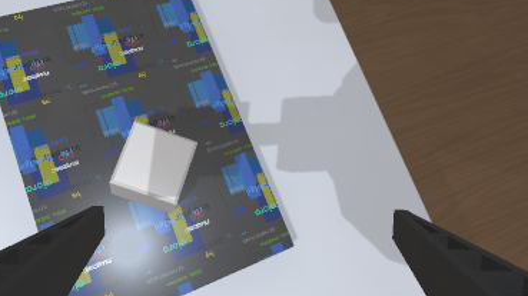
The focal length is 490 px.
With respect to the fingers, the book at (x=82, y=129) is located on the left.
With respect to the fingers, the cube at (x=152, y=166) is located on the left.
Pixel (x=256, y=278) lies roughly 14.1 cm from the fingertips.
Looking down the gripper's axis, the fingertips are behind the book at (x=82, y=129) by 12.0 cm.
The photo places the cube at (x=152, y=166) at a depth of 23.5 cm.
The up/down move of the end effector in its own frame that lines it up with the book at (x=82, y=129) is 0.6 cm up.
